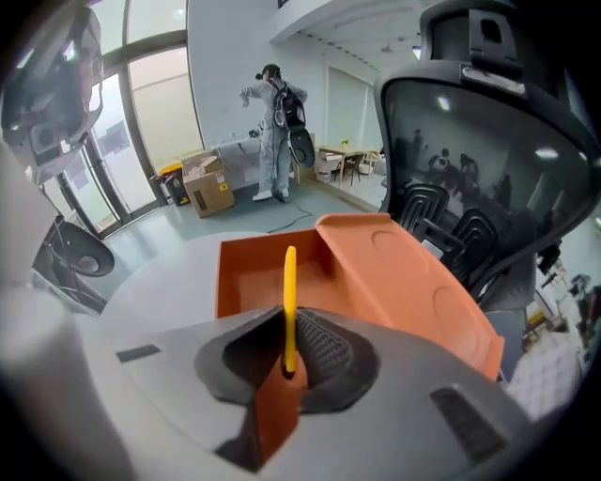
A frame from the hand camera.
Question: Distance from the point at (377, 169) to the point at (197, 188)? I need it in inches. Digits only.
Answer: 176.8

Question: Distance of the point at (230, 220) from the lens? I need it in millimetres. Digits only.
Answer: 1584

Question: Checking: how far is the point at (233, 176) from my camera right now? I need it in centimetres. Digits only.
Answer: 204.3

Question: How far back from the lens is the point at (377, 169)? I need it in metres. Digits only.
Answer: 3.625

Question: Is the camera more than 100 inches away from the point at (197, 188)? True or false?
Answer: false

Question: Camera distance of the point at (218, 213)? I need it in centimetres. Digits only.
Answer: 168.2

